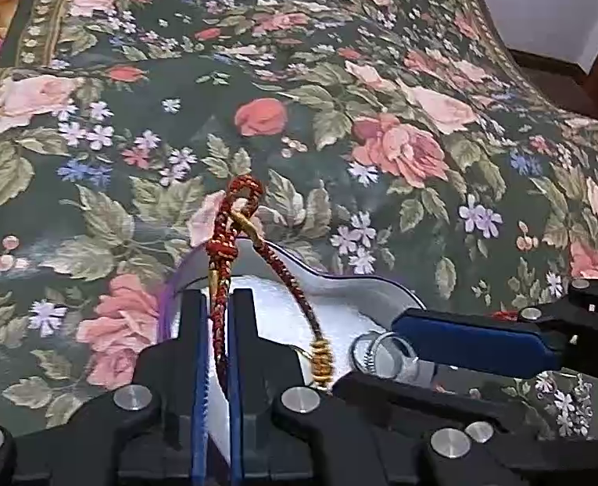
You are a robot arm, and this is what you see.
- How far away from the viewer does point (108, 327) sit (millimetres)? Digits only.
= 168
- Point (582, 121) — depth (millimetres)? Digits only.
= 397
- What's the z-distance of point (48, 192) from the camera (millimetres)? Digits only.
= 196
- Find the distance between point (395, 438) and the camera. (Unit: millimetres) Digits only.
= 79
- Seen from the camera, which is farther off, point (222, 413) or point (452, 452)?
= point (222, 413)
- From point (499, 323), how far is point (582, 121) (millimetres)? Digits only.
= 357
